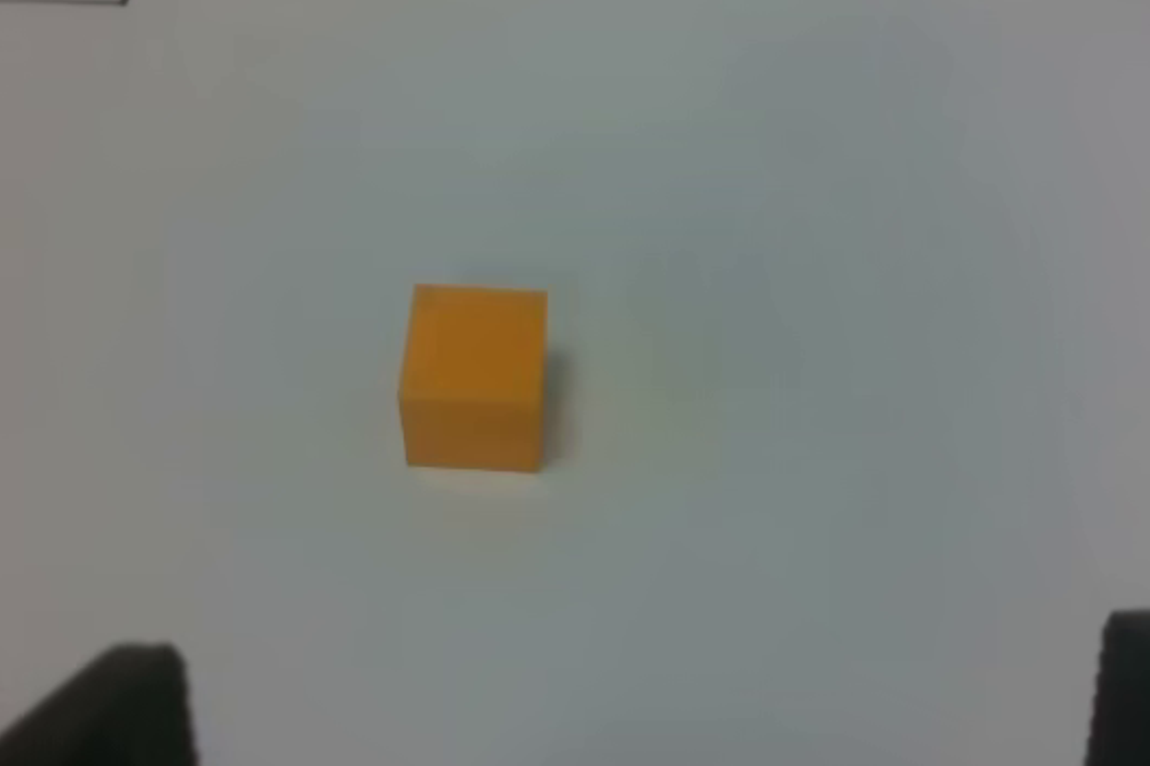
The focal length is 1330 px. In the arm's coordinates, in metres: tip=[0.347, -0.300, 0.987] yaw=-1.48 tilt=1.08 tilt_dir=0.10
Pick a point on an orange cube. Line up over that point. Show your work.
Orange cube: at (474, 376)
Going straight down, the gripper lands: below the image
Offset right in the image ~ -0.028 m
Offset up in the image ~ 0.182 m
Image right, in the arm's axes = (cos(yaw), sin(yaw)) = (cos(-1.48), sin(-1.48)) = (0.091, -0.996)
Image up, in the arm's axes = (-sin(yaw), cos(yaw)) = (0.996, 0.091)
Move = offset right * image right + offset up * image up = -0.028 * (0.091, -0.996) + 0.182 * (0.996, 0.091) = (0.179, 0.044) m
Target = tip + move = (0.347, -0.300) + (0.179, 0.044) = (0.526, -0.256) m
Length of the move = sqrt(0.179**2 + 0.044**2) = 0.184 m
Lined up before the move (within 0.02 m)? 0.184 >= 0.02, so no
